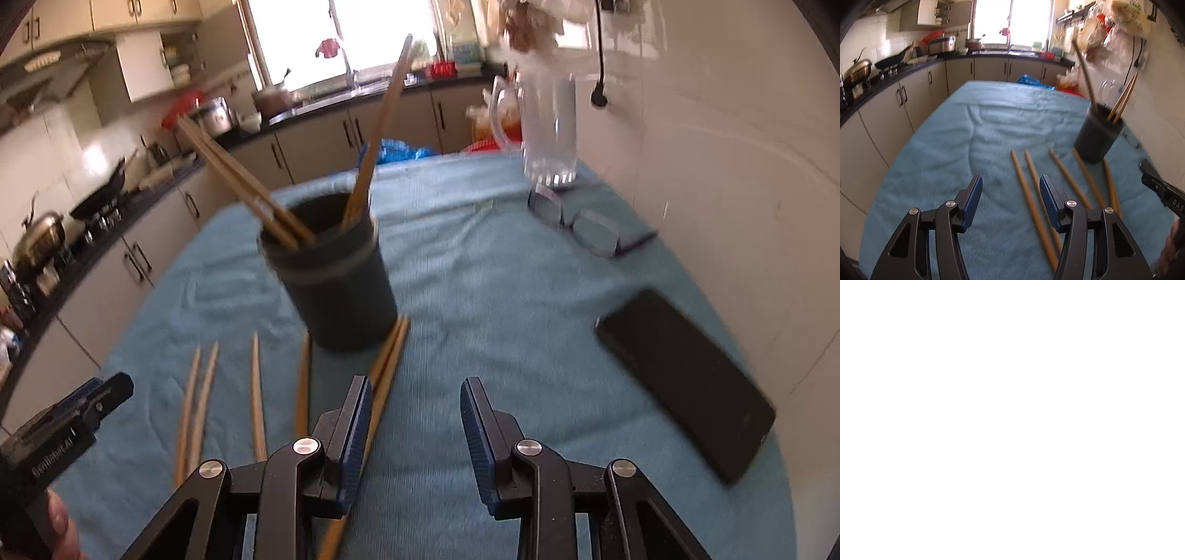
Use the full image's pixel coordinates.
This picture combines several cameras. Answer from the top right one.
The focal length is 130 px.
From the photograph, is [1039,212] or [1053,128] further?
[1053,128]

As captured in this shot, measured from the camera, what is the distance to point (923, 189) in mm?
155

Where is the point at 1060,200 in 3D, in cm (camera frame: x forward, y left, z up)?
(8.1, -3.4, -3.9)

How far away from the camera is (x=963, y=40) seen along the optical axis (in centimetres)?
137.9

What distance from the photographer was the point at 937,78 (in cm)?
110.4

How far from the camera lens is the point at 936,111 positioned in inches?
12.39

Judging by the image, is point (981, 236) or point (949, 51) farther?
point (949, 51)

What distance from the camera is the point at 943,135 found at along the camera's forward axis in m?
0.25

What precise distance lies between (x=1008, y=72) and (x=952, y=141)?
1.28 m

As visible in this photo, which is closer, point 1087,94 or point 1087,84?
point 1087,84

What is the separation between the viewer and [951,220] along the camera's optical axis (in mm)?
64

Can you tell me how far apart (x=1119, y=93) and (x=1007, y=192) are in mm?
539

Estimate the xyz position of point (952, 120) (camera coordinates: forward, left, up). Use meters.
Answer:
(0.289, 0.139, 0.055)

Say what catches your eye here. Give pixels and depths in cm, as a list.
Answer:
- dark cup (1098, 135): 19.2 cm

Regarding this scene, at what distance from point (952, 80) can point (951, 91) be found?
0.481 feet

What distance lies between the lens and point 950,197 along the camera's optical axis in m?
0.16

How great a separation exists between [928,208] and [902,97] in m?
0.97

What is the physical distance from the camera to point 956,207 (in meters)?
0.07
